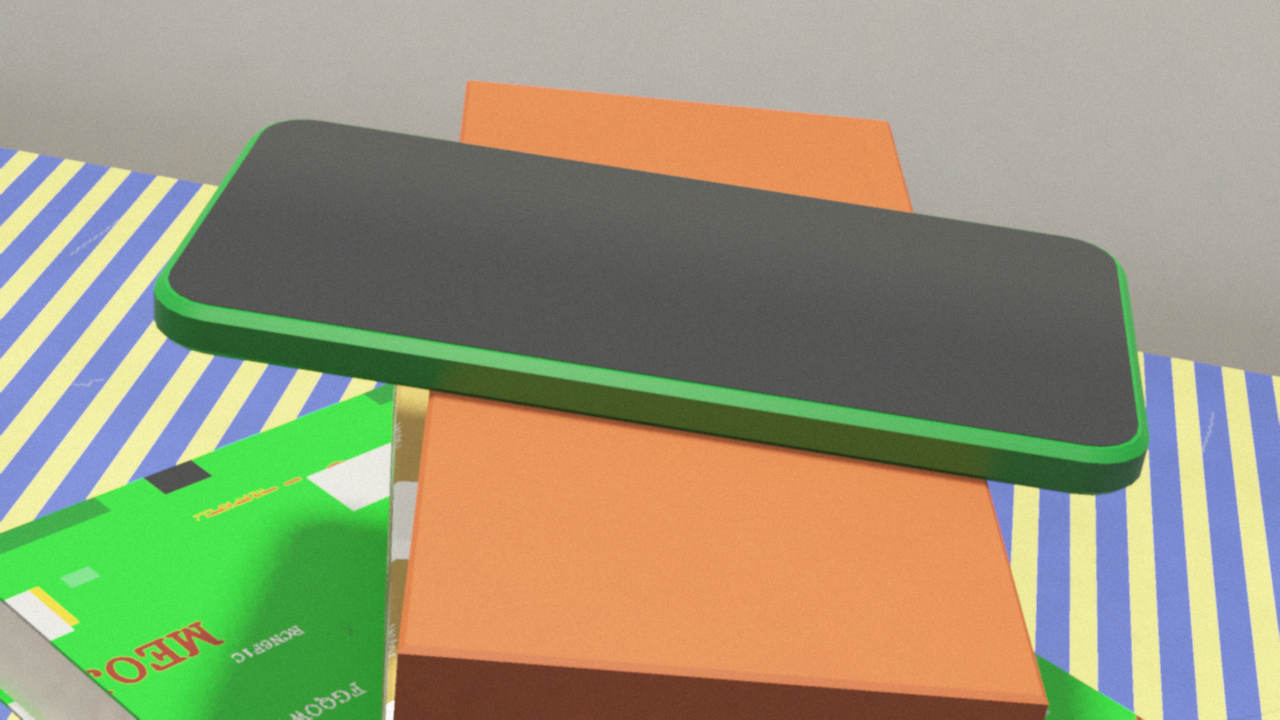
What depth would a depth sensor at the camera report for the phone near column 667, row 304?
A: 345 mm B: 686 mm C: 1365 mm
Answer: A
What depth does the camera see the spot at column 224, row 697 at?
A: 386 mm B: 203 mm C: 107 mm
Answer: A
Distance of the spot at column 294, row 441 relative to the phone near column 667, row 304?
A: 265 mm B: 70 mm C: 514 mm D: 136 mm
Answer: D
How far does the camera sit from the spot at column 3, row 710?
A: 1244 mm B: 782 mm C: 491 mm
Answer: C
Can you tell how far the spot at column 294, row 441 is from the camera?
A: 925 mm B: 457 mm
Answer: B
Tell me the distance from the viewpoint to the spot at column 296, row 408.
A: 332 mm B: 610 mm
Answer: B
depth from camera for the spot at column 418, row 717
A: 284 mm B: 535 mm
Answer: A
